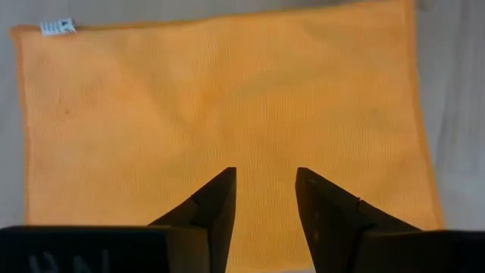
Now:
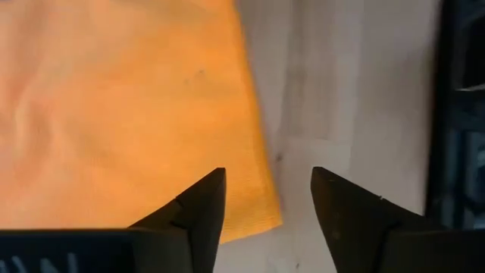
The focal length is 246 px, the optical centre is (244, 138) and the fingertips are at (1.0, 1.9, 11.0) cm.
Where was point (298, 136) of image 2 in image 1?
[450, 172]
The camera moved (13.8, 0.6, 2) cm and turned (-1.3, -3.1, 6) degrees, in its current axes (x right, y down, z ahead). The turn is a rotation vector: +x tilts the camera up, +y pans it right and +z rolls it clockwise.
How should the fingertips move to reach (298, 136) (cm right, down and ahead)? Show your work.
Match in image 1: (450, 172)
Lens distortion: small
With the camera's turn undone = (450, 172) rotated by (1.3, 3.1, -6) degrees = (476, 144)
Shift in x = 476 - 298 = 178 px
Pixels from centre = 476 - 244 = 232 px
Depth = (focal length * move right - pixels from centre * move ahead) / shift = (246 * 13.8 - 232 * 2) / 178 = (3394.8 - 464) / 178 = 2930.8 / 178 = 16.5 cm
Right of the camera = (x - centre x) * depth / focal length = (298 - 244) * 16.5 / 246 = 3.6 cm
Down from the camera = (y - centre y) * depth / focal length = (136 - 138) * 16.5 / 246 = -0.1 cm
Offset = (right, down, depth) - fingertips = (3.6, -0.1, 16.5) - (1.0, 1.9, 11.0) = (2.6, -2.0, 5.5) cm
Between the fingers? no
